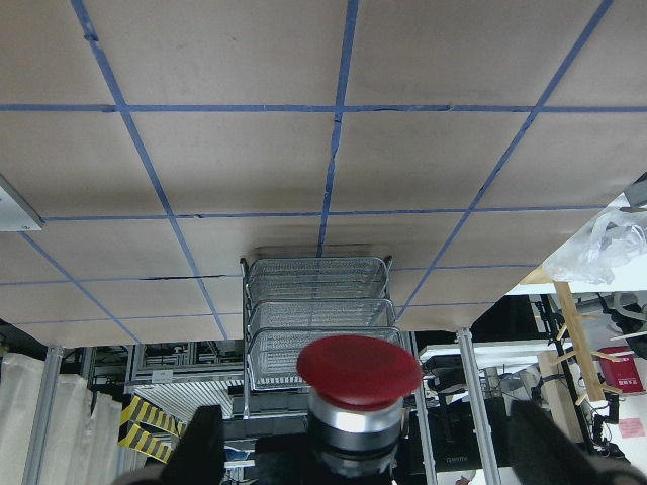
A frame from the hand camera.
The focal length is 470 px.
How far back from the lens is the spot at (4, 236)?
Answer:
74.9 cm.
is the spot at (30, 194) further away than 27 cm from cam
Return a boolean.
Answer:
True
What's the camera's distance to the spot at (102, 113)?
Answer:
52.1 cm.
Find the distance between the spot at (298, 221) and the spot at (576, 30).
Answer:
45.9 cm.
